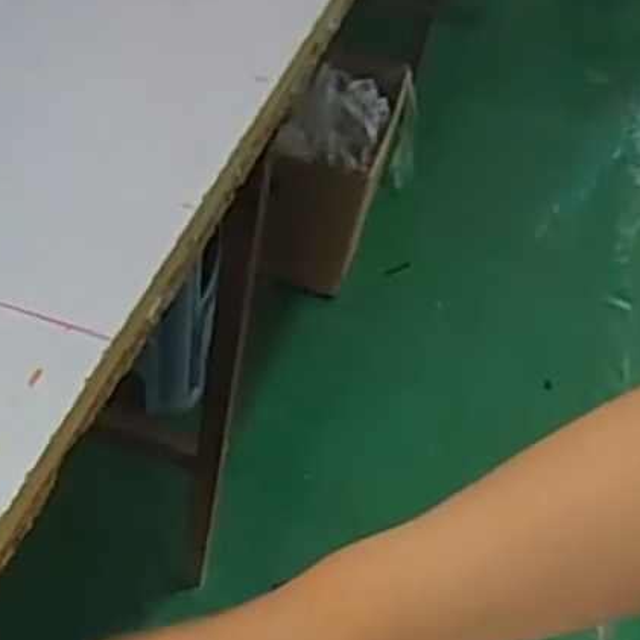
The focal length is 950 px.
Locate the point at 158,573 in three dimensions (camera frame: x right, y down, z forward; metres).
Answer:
(-0.191, 0.302, 1.089)

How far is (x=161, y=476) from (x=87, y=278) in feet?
3.506

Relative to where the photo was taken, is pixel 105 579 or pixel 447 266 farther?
pixel 447 266

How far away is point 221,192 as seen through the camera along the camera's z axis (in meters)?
0.481

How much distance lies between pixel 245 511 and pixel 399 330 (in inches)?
26.30

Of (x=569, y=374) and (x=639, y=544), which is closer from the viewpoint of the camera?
(x=639, y=544)

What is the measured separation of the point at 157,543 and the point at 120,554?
0.153ft

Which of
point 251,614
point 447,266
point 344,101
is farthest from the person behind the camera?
point 447,266

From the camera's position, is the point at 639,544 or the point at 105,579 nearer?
the point at 639,544

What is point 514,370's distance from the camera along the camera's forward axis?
1.951 meters

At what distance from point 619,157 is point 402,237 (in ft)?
1.920

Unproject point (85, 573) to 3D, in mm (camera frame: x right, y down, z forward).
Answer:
(-264, 287, 1026)

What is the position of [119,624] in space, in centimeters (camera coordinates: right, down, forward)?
(-23.6, 36.0, 106.8)

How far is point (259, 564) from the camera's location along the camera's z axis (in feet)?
4.008

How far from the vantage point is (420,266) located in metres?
1.842

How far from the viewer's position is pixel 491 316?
1.925m

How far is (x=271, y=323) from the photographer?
5.491 ft

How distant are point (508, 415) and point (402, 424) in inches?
9.15

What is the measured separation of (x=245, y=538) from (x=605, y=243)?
1.113 meters

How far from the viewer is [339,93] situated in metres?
1.708

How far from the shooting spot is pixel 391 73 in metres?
1.752

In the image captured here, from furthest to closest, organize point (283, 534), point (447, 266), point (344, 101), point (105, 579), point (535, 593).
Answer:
point (447, 266), point (344, 101), point (283, 534), point (105, 579), point (535, 593)

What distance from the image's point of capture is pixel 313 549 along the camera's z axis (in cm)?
126.2
